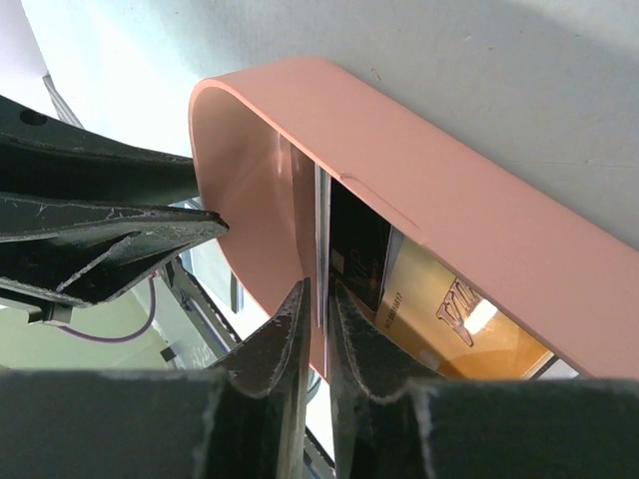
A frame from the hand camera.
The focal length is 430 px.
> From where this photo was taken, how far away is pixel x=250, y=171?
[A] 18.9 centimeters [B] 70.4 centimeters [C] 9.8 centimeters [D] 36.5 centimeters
[A]
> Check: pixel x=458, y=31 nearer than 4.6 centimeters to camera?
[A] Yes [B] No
[B]
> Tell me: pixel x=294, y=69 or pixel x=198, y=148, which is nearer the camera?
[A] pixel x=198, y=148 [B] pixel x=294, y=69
[B]
